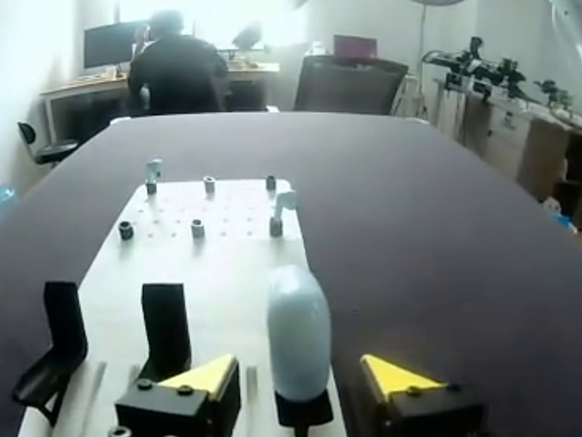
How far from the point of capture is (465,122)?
1968 mm

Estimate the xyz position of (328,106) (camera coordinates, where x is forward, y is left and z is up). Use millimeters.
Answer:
(1262, -145, 442)

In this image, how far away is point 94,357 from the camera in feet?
0.471

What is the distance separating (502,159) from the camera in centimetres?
158.1

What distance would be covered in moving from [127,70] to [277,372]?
243.2 centimetres

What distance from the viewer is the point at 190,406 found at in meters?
0.065

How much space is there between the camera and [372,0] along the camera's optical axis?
2314 mm

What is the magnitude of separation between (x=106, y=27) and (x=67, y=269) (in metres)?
2.424

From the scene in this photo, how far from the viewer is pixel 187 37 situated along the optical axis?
145.9cm

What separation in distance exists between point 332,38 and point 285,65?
0.488 m

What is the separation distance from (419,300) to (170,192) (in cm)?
24.5

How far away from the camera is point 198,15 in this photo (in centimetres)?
190.7

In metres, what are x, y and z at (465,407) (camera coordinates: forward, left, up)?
(0.065, -0.043, -0.047)

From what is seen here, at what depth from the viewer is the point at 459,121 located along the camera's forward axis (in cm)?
203.5

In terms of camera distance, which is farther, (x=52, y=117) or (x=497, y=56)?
(x=497, y=56)

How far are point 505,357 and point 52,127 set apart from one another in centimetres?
262.2

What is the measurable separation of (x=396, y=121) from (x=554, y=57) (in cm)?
311.3

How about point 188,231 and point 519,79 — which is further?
point 519,79

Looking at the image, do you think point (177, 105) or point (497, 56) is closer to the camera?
point (177, 105)

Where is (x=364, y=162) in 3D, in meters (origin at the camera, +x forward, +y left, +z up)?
(0.421, -0.095, 0.073)

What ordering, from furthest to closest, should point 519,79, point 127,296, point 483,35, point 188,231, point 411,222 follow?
1. point 483,35
2. point 519,79
3. point 411,222
4. point 188,231
5. point 127,296

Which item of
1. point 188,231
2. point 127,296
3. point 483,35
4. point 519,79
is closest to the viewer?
point 127,296

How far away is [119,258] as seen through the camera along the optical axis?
0.219m
